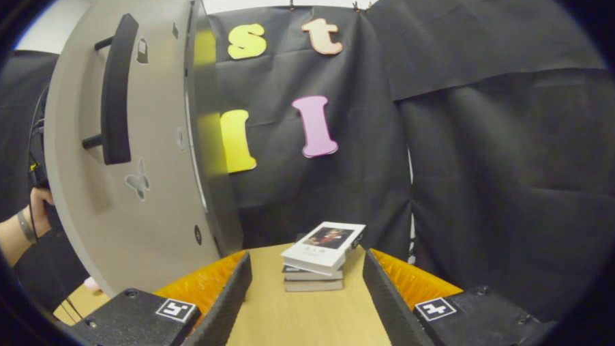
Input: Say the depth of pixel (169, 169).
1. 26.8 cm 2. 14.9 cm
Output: 1
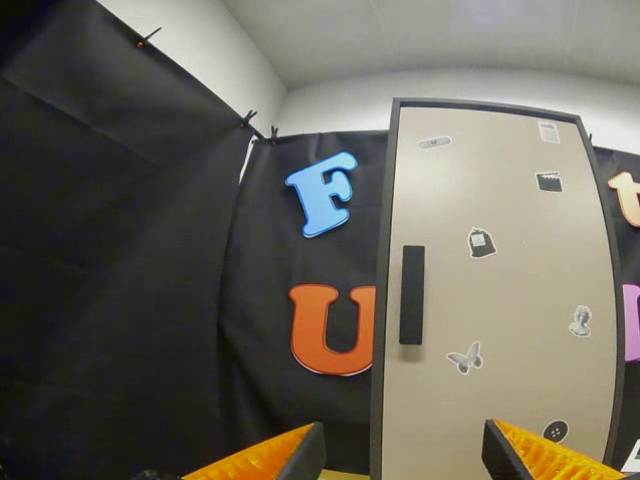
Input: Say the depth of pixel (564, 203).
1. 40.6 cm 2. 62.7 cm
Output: 1
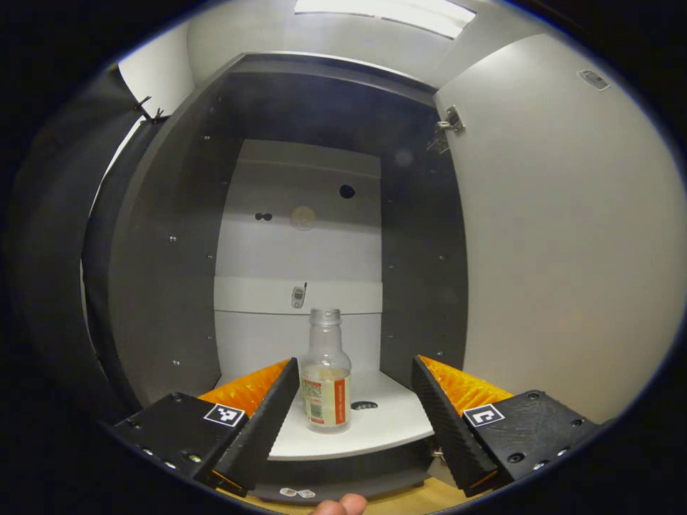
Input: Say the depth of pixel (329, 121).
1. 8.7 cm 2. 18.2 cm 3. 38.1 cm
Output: 3
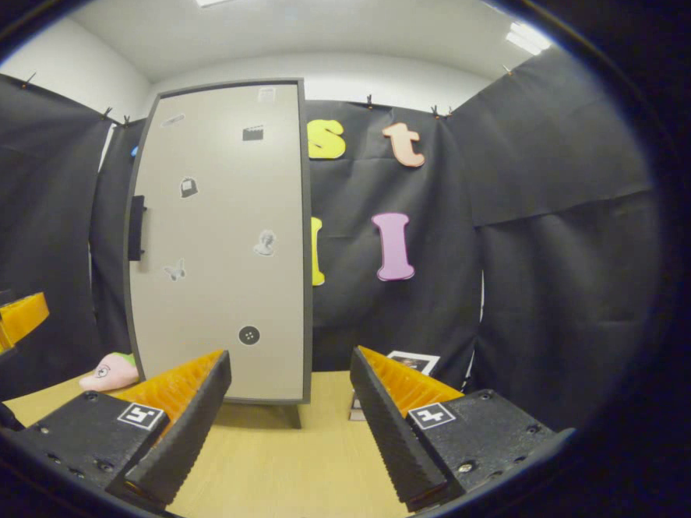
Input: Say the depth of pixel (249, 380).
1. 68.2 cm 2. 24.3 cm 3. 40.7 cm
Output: 3
